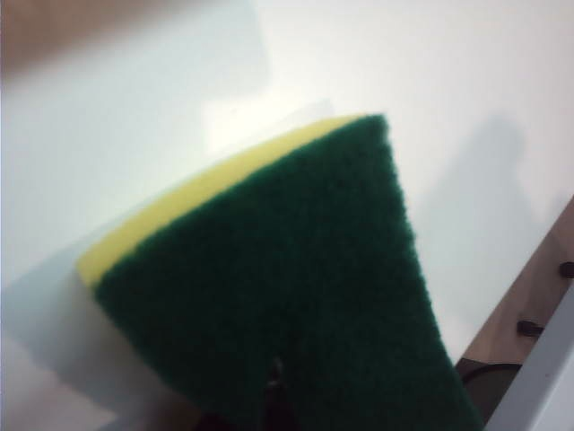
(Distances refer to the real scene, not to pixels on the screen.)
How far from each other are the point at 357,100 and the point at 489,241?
8.2cm

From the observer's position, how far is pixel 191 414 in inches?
3.96

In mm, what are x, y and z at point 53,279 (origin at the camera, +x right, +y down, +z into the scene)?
(-49, 13, 83)

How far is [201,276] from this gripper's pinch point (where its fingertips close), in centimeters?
3.7

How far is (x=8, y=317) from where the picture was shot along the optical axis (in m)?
0.080

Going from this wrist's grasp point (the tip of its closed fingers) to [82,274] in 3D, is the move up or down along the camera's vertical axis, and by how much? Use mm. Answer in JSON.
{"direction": "up", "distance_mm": 26}

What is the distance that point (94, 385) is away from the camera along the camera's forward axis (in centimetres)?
8.8

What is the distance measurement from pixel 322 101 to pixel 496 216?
0.301 ft

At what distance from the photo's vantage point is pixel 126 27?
8.8 centimetres

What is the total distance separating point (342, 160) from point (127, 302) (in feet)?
0.159

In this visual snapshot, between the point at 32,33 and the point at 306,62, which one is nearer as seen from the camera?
the point at 32,33

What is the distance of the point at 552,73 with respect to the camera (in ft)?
0.589

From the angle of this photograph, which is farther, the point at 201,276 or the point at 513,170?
the point at 513,170

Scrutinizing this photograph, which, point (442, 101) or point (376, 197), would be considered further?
point (442, 101)

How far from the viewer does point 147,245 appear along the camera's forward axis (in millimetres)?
69

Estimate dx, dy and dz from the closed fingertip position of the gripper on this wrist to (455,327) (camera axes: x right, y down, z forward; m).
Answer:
(0.069, 0.003, 0.057)

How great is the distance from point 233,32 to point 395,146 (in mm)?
61

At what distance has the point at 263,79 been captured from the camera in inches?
4.17

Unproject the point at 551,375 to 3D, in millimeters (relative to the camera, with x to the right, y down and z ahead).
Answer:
(145, 90, 231)

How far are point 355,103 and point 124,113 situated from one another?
2.59 inches

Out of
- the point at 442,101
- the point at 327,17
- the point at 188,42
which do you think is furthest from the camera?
the point at 442,101

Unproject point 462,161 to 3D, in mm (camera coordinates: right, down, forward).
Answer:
(61, -20, 150)

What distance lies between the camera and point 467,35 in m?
0.148

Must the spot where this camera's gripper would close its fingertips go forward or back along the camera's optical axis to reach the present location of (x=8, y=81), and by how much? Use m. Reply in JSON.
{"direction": "back", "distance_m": 0.017}

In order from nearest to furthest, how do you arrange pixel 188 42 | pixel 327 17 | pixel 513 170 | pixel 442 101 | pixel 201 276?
pixel 201 276 → pixel 188 42 → pixel 327 17 → pixel 442 101 → pixel 513 170

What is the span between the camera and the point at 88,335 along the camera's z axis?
87mm

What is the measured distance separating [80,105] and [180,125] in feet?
0.068
